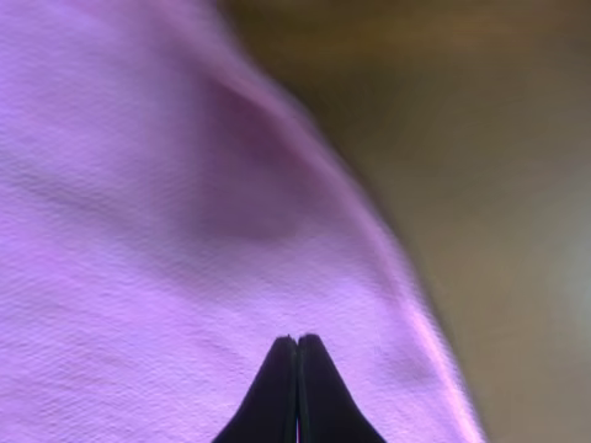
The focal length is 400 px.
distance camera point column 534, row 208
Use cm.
Roughly 14.3 cm from the viewpoint.
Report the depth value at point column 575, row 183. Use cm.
14.4 cm from the camera.
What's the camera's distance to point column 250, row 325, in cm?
The depth is 13.4 cm.
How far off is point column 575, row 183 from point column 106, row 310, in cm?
The distance is about 16.8 cm.
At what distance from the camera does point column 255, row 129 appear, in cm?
12.2 cm or so.
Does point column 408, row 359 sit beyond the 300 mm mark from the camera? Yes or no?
No
